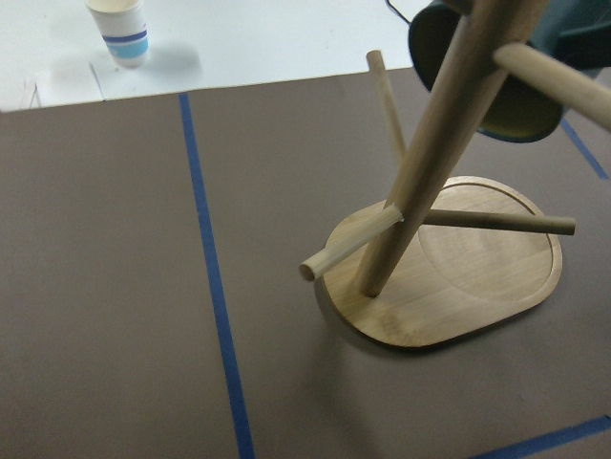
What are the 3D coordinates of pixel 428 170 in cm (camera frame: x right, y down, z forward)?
(5.9, -3.0, 21.5)

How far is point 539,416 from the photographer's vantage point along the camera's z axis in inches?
12.77

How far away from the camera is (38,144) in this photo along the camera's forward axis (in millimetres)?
408

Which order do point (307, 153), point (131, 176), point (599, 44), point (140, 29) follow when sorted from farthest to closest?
point (140, 29)
point (307, 153)
point (131, 176)
point (599, 44)

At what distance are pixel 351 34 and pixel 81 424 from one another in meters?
0.640

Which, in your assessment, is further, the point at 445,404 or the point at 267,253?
the point at 267,253

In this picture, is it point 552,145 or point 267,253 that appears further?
point 552,145

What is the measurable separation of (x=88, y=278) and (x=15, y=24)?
51.3cm

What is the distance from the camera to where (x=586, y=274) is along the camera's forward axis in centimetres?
39.0

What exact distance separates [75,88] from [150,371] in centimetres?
44.4

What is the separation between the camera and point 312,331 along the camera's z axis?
1.121 ft

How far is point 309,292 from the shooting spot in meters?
0.358

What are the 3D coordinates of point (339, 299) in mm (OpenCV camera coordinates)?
(26, 53, 348)

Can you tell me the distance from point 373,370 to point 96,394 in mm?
196

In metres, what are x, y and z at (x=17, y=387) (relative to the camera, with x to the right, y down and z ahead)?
(-0.197, 0.106, 0.302)

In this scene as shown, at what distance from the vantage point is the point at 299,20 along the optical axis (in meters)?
0.708

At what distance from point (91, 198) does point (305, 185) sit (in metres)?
0.187

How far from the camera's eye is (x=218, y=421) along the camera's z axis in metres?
0.303

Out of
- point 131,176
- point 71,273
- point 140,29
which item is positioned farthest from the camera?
point 140,29

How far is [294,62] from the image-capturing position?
0.657 meters

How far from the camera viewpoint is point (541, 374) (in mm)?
340

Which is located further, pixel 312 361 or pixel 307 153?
pixel 307 153

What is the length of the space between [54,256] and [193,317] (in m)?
0.124
